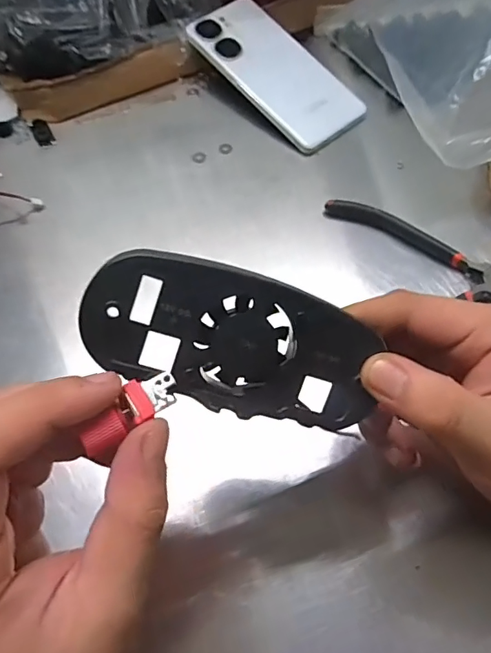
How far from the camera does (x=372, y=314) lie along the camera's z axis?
0.194 metres

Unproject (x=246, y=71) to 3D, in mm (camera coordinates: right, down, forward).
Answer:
(1, -221, 408)

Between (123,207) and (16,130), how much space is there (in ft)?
0.458

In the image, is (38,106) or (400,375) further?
(38,106)

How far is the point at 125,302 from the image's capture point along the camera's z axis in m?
0.162

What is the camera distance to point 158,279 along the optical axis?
0.163 metres

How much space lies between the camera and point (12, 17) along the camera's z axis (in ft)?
1.330

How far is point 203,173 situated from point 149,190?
4.5cm

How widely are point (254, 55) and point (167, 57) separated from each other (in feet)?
0.254

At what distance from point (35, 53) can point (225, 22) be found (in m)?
0.170

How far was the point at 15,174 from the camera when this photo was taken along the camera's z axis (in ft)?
1.289

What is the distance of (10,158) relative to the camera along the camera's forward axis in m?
0.402

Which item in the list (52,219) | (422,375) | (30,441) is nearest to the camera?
(30,441)

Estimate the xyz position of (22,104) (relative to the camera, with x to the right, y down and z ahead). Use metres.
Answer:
(-0.194, -0.194, 0.418)

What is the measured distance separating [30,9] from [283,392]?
428mm

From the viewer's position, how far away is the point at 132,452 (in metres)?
0.153

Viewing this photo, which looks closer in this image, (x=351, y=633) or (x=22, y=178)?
(x=351, y=633)

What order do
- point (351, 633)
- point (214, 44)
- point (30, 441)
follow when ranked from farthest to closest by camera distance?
point (214, 44), point (351, 633), point (30, 441)

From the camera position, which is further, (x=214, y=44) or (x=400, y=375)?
(x=214, y=44)

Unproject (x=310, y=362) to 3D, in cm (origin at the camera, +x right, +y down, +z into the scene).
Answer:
(2.4, 1.3, 17.9)

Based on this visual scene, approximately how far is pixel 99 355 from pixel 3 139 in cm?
34.1

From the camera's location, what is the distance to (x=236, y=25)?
0.418 m

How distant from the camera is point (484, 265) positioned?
0.317 meters
